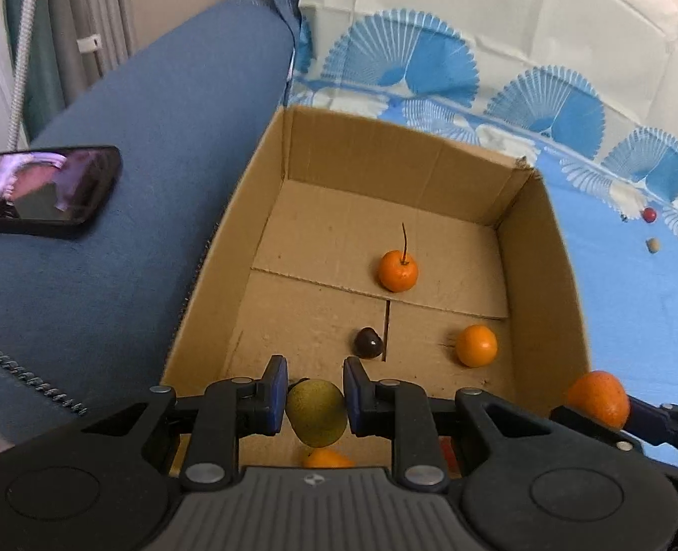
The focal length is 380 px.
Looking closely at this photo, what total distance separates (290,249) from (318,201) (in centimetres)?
7.5

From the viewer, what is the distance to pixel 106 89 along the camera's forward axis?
284 mm

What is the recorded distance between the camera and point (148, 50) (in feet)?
1.137

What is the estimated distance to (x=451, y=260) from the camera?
39.3 centimetres

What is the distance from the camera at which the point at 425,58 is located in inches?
21.33

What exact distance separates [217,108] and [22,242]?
0.228 m

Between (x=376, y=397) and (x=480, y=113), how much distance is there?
2.094ft

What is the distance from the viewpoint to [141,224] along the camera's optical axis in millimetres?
231

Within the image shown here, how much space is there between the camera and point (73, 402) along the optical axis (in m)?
0.165

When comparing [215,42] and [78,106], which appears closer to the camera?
[78,106]

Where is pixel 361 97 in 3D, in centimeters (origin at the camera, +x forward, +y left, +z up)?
(60.3, -4.3, 31.3)

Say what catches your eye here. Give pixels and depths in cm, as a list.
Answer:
- plain orange fruit (476, 346): 30.6 cm
- stemmed orange fruit (397, 269): 33.9 cm
- green pear (318, 413): 12.5 cm
- open cardboard box (548, 260): 31.2 cm
- black phone (34, 189): 18.5 cm

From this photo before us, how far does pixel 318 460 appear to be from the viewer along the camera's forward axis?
0.234 metres

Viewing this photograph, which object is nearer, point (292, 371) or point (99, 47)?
point (292, 371)

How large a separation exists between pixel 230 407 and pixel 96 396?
157 millimetres

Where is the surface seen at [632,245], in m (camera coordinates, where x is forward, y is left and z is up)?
(0.505, -0.519, 0.052)

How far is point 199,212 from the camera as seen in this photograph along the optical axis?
0.952 ft

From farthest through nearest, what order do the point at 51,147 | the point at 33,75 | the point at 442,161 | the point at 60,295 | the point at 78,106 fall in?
the point at 33,75 → the point at 442,161 → the point at 78,106 → the point at 51,147 → the point at 60,295
